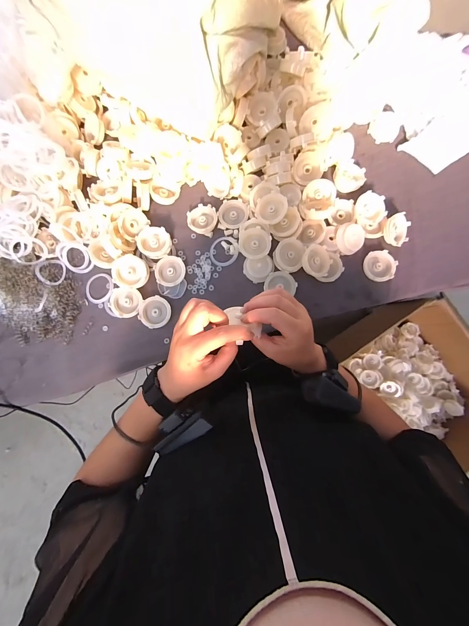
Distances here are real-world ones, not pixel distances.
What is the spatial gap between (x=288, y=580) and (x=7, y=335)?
21.95 inches

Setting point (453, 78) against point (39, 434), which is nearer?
point (453, 78)

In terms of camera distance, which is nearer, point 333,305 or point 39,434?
point 333,305

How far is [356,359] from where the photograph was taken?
829 millimetres

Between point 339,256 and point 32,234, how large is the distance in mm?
540

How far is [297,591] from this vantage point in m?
0.159

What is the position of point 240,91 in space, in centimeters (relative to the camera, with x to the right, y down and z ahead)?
(0.9, -37.7, 42.6)

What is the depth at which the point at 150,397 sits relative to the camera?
29.1cm

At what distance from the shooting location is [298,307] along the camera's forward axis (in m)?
0.288

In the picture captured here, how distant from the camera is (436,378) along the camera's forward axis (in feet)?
2.870

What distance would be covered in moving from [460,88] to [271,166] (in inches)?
14.63

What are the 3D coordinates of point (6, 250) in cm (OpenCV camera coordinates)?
(-39.5, -10.9, 43.4)

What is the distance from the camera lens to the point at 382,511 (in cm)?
25.2

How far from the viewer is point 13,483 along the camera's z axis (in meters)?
1.110

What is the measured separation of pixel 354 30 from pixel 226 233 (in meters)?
0.416

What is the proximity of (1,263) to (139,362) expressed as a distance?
304 millimetres

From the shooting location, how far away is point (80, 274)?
0.461 meters

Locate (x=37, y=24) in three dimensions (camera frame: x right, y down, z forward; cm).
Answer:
(-30.1, -44.1, 38.3)

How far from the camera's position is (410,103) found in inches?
18.40

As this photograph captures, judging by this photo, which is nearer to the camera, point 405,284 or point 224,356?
point 224,356

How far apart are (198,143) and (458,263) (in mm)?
508

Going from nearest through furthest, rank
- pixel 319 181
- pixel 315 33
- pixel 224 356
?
pixel 224 356 → pixel 319 181 → pixel 315 33

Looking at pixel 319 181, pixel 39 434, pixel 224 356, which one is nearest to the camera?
pixel 224 356
